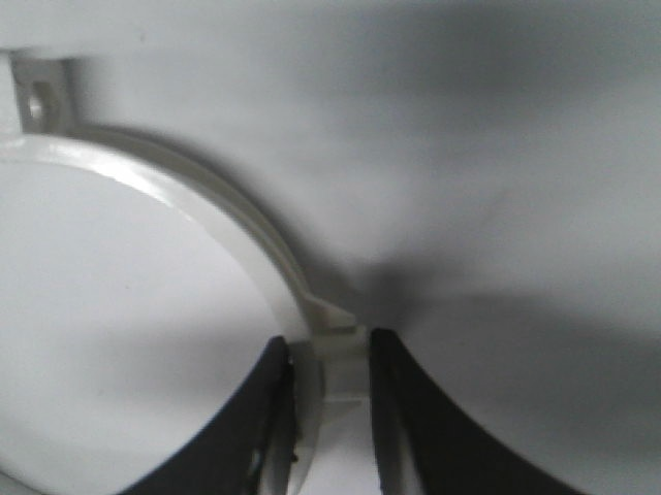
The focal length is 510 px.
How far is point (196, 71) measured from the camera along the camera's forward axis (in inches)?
4.64

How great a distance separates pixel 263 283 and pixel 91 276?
48 mm

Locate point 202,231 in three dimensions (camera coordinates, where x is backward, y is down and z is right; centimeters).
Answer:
(-11.8, -0.1, -2.9)

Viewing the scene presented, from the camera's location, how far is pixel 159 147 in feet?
0.385

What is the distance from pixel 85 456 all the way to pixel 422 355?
0.316ft

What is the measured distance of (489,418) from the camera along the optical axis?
0.137 metres

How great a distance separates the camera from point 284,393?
0.091 metres

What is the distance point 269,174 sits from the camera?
0.124 m

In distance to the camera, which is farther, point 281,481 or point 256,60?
point 256,60

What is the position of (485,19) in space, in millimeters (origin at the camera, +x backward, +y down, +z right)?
(-112, -47, 35)

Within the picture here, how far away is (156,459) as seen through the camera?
0.458 ft

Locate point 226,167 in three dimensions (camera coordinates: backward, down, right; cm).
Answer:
(-12.4, -1.7, -2.4)

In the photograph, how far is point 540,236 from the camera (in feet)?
0.406

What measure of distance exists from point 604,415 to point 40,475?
0.155 m

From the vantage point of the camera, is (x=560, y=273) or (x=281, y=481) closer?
(x=281, y=481)

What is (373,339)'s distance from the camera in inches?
4.30

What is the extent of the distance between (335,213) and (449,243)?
29 millimetres

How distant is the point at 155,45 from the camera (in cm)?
11.6

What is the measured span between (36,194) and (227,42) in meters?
0.056

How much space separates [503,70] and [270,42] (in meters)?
0.053
